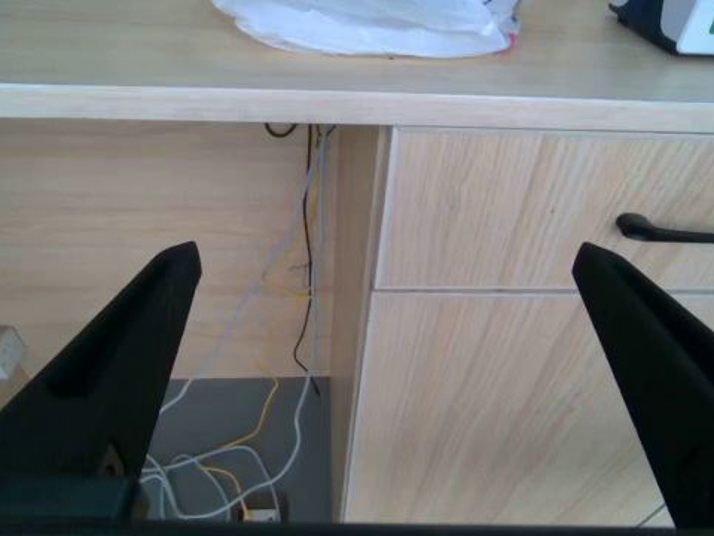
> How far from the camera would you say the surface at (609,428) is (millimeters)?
517 millimetres
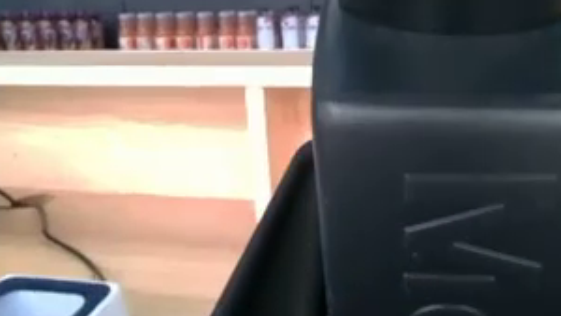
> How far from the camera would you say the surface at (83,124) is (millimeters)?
811 millimetres
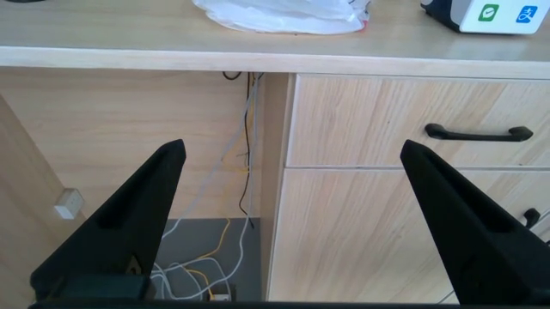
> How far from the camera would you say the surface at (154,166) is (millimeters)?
106 millimetres
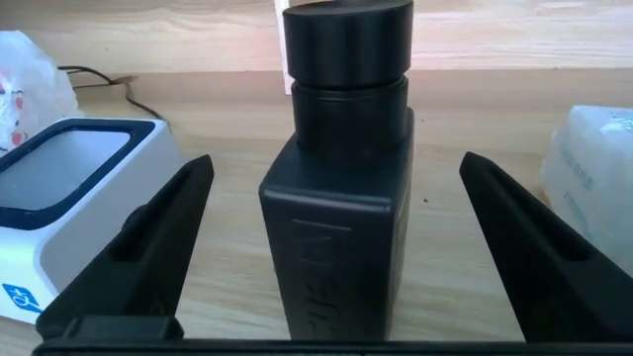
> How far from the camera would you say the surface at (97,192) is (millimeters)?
164 millimetres
